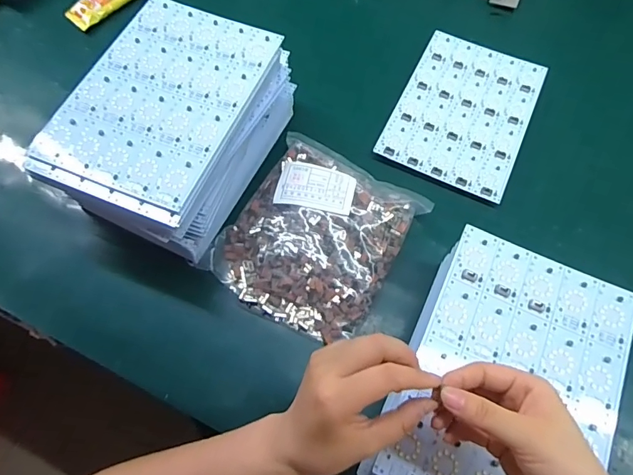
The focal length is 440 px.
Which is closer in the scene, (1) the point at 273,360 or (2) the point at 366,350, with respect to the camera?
(2) the point at 366,350

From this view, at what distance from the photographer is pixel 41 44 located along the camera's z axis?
60.9 cm

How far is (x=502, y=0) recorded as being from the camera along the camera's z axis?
670 mm

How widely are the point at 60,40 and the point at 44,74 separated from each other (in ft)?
0.222

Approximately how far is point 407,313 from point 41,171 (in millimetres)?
392

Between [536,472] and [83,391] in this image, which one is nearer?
[536,472]

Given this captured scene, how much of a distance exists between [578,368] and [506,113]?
34.4cm

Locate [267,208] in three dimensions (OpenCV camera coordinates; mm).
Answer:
(-55, -32, 498)

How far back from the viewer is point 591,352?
38.3 centimetres

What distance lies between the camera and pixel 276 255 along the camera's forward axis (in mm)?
482

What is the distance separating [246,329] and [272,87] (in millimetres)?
271

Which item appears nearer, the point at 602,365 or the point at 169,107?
the point at 602,365

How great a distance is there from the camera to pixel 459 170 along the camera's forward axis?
0.545 meters

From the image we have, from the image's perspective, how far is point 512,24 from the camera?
65.2 cm

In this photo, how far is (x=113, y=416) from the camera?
1175mm

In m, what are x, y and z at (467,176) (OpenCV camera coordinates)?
(0.186, -0.075, 0.542)

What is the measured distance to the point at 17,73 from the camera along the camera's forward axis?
0.577 meters

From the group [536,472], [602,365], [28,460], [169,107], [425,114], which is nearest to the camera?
[536,472]

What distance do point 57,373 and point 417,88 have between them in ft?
3.421

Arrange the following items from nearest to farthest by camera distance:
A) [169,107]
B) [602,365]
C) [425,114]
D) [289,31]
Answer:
1. [602,365]
2. [169,107]
3. [425,114]
4. [289,31]

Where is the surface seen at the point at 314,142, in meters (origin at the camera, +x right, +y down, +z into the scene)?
(-0.002, -0.117, 0.544)

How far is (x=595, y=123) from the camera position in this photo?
58.3 cm

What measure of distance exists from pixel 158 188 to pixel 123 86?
0.129 m
